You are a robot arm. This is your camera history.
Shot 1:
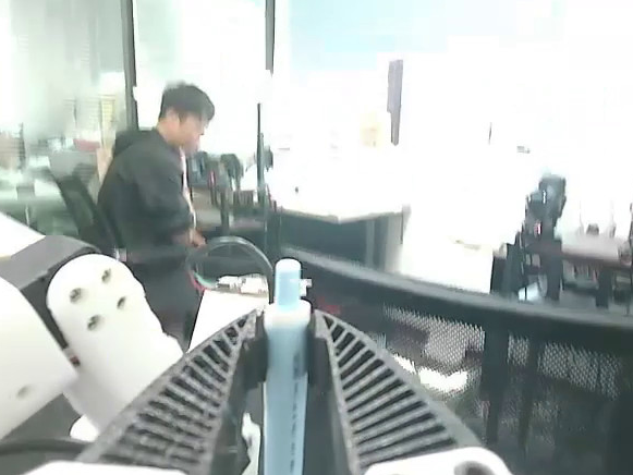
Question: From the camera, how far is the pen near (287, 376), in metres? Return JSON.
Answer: {"estimate_m": 0.13}

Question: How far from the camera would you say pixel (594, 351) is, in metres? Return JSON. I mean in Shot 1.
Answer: {"estimate_m": 0.46}

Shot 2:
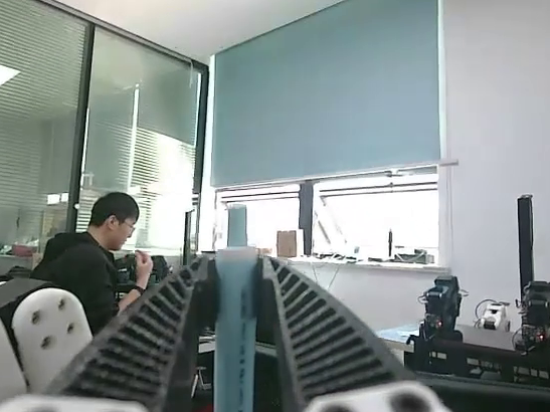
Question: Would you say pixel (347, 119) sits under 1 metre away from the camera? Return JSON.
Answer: {"estimate": false}

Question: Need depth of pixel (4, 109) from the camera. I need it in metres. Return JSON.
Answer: {"estimate_m": 2.85}

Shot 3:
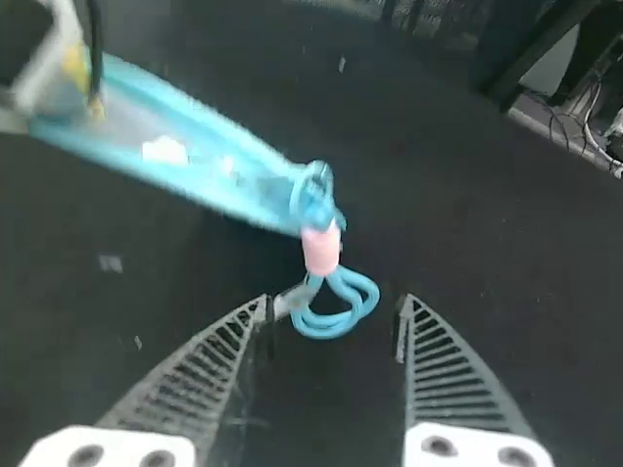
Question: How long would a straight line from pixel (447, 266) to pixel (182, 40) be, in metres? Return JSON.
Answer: {"estimate_m": 0.32}

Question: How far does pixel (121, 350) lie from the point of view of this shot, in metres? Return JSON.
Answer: {"estimate_m": 0.29}

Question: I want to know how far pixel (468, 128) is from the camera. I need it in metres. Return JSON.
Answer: {"estimate_m": 0.40}

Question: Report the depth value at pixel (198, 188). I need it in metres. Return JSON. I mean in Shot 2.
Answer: {"estimate_m": 3.72}

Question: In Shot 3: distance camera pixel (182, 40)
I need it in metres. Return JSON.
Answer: {"estimate_m": 0.42}

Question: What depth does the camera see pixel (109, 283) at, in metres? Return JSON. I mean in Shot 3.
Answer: {"estimate_m": 0.31}

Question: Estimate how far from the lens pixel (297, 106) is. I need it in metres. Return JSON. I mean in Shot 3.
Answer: {"estimate_m": 0.39}

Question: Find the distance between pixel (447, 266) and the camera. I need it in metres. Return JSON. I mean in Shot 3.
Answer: {"estimate_m": 0.34}

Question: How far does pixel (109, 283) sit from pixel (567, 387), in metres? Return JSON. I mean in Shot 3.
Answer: {"estimate_m": 0.32}

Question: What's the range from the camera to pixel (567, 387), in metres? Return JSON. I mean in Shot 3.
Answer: {"estimate_m": 0.31}

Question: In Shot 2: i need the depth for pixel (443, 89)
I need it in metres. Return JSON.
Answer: {"estimate_m": 2.55}

